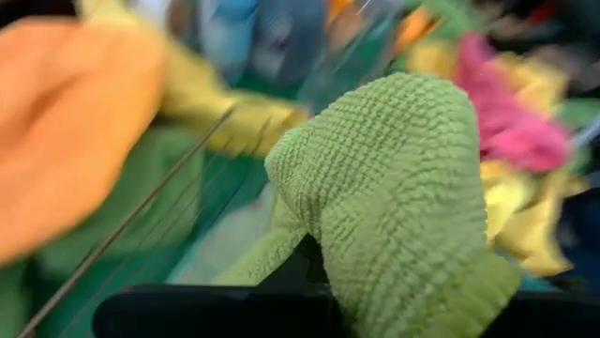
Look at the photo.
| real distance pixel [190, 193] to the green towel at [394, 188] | 319 millimeters |
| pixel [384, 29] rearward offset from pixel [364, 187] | 222 millimeters |
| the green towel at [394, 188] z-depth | 67 millimeters |
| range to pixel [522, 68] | 494 millimeters |
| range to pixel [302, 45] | 380 millimeters |
